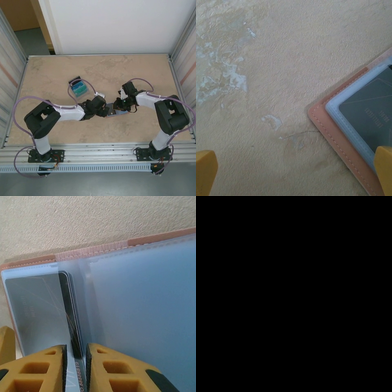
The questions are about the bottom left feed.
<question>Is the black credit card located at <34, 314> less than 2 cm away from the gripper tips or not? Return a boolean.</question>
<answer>false</answer>
